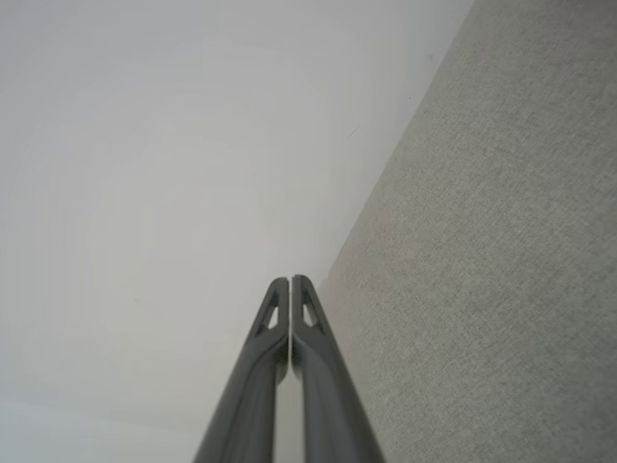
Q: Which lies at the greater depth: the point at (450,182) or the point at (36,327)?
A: point at (36,327)
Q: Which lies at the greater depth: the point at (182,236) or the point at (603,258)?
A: point at (182,236)
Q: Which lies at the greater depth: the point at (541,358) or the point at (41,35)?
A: point at (41,35)
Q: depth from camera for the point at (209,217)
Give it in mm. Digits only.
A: 613
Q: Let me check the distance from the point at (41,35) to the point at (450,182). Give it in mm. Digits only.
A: 596
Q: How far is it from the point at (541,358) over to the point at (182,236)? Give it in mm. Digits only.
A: 595
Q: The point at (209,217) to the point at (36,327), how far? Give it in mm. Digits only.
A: 500
